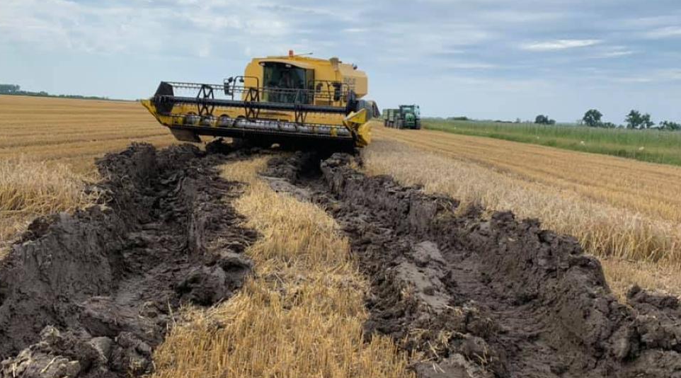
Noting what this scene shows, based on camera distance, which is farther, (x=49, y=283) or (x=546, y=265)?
(x=546, y=265)

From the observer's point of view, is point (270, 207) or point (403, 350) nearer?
point (403, 350)

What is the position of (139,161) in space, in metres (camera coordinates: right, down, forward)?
(-3.93, -0.53, 11.14)

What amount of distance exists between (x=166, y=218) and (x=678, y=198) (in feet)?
31.2

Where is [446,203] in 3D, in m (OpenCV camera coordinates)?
(1.49, 0.20, 8.15)

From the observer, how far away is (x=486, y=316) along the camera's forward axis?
192 inches

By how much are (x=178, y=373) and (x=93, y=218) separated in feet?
11.1

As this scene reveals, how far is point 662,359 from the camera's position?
383cm

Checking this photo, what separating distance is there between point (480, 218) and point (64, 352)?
17.7ft

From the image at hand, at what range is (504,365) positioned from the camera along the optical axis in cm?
399

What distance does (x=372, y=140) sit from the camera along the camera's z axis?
78.6ft

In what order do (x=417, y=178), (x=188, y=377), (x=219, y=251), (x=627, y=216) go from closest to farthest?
(x=188, y=377), (x=219, y=251), (x=627, y=216), (x=417, y=178)

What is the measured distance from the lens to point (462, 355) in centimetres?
378

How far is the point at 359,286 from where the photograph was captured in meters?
5.26

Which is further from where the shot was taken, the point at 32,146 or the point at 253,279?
the point at 32,146

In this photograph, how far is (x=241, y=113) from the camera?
1434cm

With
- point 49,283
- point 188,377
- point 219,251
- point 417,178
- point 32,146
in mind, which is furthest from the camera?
point 32,146

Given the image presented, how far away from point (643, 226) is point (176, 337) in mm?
5494

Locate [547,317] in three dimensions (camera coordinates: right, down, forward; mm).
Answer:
(1805, 1120, 5069)

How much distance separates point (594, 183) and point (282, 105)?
754cm

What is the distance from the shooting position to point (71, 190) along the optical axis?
269 inches

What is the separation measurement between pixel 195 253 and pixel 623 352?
4.16m

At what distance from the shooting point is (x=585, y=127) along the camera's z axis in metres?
50.3
